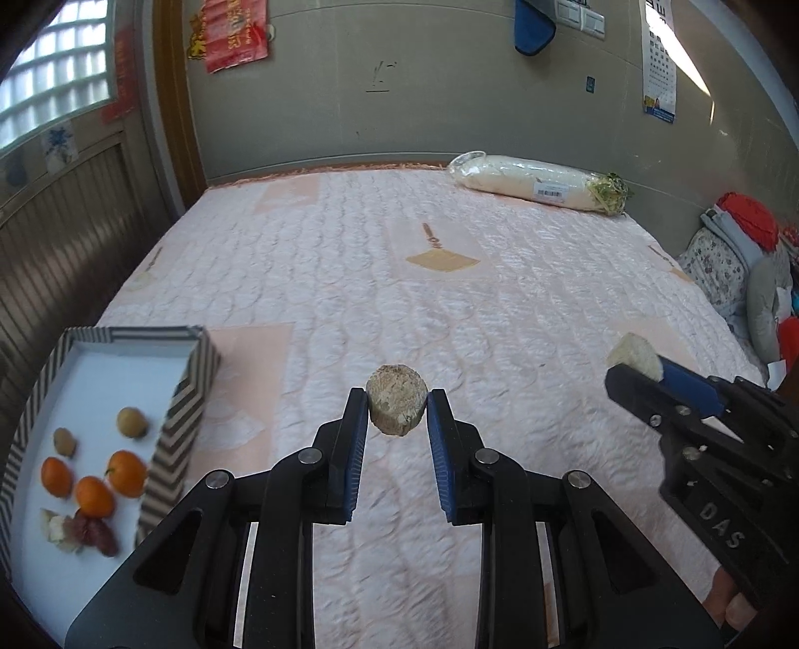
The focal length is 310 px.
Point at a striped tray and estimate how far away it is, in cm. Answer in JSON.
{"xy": [181, 420], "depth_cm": 15.3}
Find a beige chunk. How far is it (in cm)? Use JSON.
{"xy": [395, 388], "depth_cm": 11.8}
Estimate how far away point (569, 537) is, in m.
0.050
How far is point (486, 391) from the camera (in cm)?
20.0
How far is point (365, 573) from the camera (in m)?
0.119
